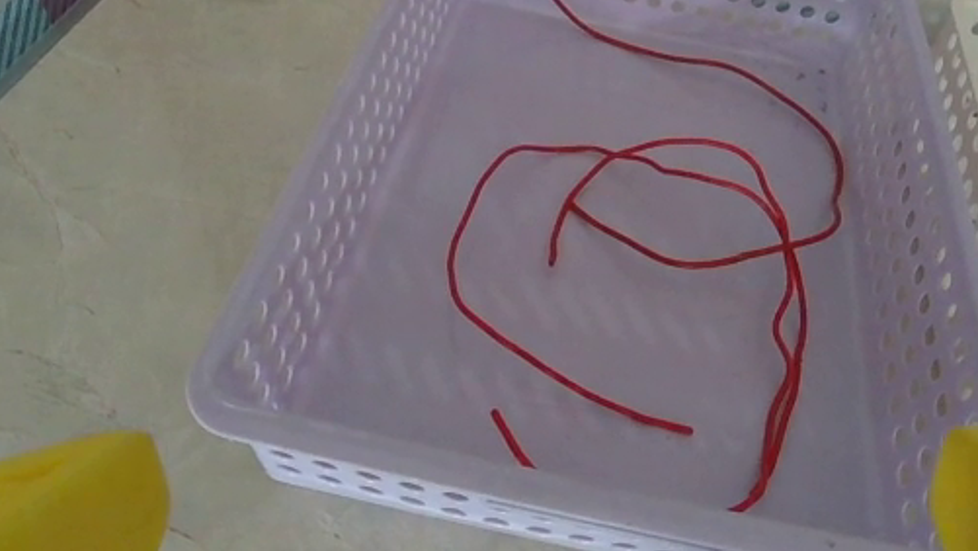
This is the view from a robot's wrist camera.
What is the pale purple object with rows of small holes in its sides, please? A plastic basket
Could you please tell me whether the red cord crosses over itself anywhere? Yes, the red cord crosses over itself.
Relative to the hand, does the lilac basket @ [319, 278] fall on the left or right? left
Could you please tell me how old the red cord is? Can't tell from the photo
Along the tool's pointing axis, how far past the tip is the lilac basket @ [319, 278]? Roughly is fine. around 19 centimetres
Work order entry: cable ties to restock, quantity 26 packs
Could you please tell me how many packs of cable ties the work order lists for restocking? The work order lists 26 packs of cable ties.
